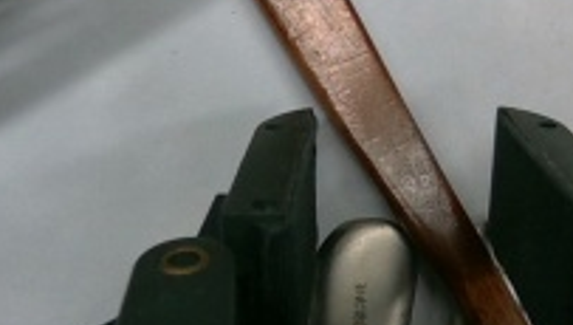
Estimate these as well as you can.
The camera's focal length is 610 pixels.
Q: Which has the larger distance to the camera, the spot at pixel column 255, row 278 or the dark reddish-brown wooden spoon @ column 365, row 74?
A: dark reddish-brown wooden spoon @ column 365, row 74
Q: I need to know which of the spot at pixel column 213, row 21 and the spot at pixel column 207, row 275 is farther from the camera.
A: spot at pixel column 213, row 21
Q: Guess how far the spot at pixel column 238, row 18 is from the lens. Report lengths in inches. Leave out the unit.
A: 4.5
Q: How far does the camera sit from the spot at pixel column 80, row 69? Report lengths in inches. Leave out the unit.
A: 4.4
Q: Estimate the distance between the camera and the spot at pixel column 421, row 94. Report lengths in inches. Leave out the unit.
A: 4.5
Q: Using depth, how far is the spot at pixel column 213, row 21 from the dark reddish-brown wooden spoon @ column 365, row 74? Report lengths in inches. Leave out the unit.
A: 1.2
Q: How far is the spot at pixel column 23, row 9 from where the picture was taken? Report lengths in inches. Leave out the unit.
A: 4.4
